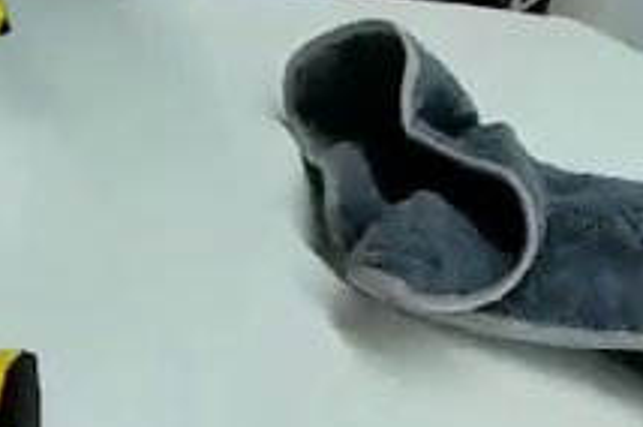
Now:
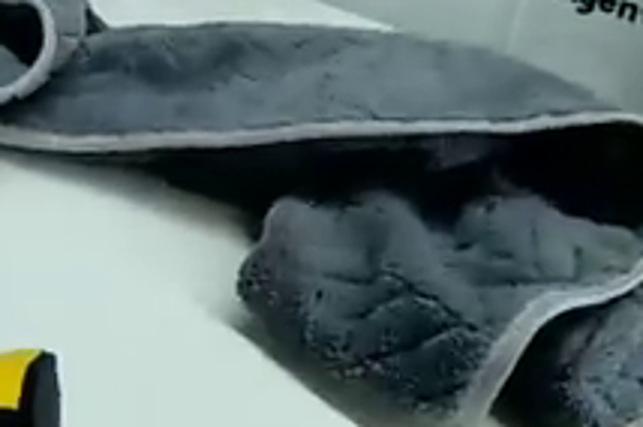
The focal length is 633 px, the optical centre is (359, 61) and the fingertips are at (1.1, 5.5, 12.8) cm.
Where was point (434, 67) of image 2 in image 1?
out of view
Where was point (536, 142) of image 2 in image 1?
out of view
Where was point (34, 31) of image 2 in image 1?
[511, 212]
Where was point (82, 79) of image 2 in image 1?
[548, 257]
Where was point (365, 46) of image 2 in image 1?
out of view
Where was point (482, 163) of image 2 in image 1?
out of view
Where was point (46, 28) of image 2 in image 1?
[527, 211]
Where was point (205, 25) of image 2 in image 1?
out of view
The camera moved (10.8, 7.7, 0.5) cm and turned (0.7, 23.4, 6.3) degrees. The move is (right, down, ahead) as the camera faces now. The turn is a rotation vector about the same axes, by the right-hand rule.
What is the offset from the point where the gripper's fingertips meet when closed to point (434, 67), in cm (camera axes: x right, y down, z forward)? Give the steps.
Same point in image 1: out of view, so can't triangulate
Estimated depth ≈ 27.5 cm
Right of the camera = (x − centre x) × depth / focal length = (434 − 359) × 27.5 / 633 = 3.3 cm
Down from the camera = (y − centre y) × depth / focal length = (67 − 61) × 27.5 / 633 = 0.3 cm
Offset = (right, down, depth) − fingertips = (3.3, 0.3, 27.5) − (1.1, 5.5, 12.8) = (2.2, -5.2, 14.7) cm
If I closed now, would that point be between the fingertips? no
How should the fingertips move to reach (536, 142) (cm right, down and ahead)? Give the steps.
Same point in image 1: out of view, so can't triangulate
Estimated depth ≈ 24.7 cm
Right of the camera ≈ 7.1 cm
Down from the camera ≈ 3.3 cm
Offset = (right, down, depth) − fingertips = (7.1, 3.3, 24.7) − (1.1, 5.5, 12.8) = (6.0, -2.2, 11.9) cm
If I closed now, would that point be between the fingertips? no
